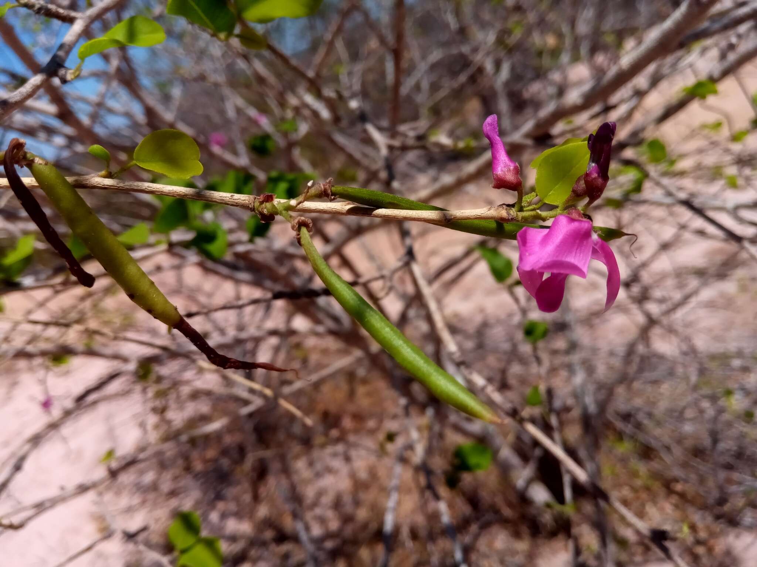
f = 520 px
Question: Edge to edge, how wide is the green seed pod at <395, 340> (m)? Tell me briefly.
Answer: About 0.005 m, judging by the image.

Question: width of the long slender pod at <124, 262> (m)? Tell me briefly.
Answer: Somewhere near 0.006 m.

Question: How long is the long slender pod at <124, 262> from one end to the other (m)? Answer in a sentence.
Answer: It comes to about 0.067 m.

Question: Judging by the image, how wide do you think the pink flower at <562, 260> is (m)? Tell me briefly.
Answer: Around 0.022 m across.

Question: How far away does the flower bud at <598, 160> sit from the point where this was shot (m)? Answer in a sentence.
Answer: It's 0.118 m away.

